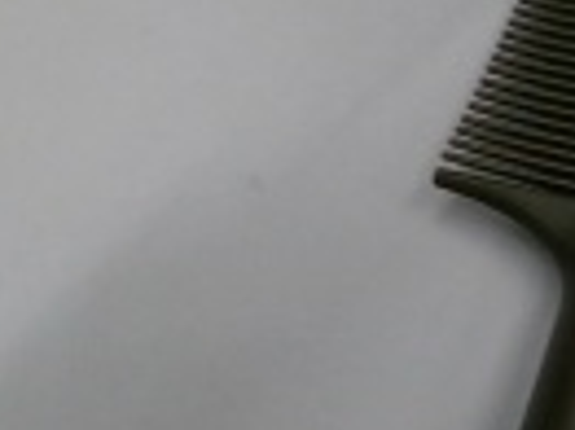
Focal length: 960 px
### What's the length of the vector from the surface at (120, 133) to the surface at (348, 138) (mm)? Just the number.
42

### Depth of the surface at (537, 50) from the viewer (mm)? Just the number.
168

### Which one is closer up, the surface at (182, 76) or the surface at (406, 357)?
surface at (406, 357)

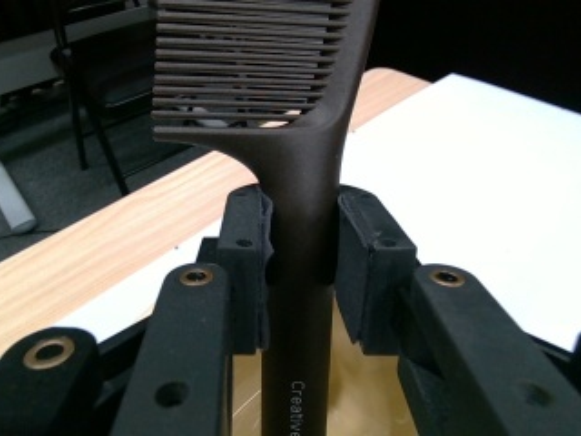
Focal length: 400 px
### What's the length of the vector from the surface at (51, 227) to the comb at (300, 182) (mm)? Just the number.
1276

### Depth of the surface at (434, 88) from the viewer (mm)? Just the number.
452

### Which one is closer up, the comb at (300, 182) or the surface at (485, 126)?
comb at (300, 182)

